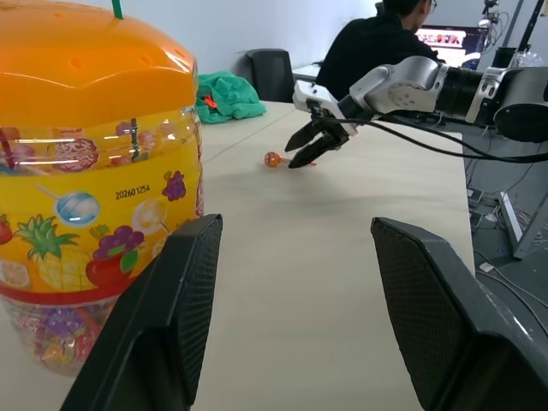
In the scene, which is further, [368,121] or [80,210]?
[368,121]

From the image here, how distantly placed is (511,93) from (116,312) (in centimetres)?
41.4

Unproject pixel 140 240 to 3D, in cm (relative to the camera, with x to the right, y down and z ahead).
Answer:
(-7.2, 1.8, 18.4)

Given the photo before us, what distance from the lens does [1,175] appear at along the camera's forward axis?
0.466 ft

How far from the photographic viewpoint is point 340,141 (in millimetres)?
484

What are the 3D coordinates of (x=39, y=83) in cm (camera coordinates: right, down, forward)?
(-9.4, -5.0, 13.3)

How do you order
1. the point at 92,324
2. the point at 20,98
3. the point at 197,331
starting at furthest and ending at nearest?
the point at 92,324 → the point at 20,98 → the point at 197,331

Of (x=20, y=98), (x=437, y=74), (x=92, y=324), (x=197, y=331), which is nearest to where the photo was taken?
(x=197, y=331)

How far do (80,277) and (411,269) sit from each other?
0.17 m

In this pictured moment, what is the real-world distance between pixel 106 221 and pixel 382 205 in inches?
14.01

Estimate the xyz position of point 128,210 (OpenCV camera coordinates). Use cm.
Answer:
(-7.4, 0.2, 17.2)

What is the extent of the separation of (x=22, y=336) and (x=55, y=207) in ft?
0.37

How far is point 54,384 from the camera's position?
0.693 feet

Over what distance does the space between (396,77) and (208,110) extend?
17.75 inches

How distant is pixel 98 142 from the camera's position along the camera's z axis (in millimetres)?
151

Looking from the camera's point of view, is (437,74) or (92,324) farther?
(437,74)

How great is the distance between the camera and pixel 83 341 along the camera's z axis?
0.661 feet

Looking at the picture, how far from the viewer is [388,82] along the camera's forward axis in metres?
0.41

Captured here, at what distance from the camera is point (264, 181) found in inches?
19.05

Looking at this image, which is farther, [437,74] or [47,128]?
[437,74]

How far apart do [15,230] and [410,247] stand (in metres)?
0.17

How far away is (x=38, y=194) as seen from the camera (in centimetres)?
14.9

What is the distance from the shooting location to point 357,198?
45.3cm
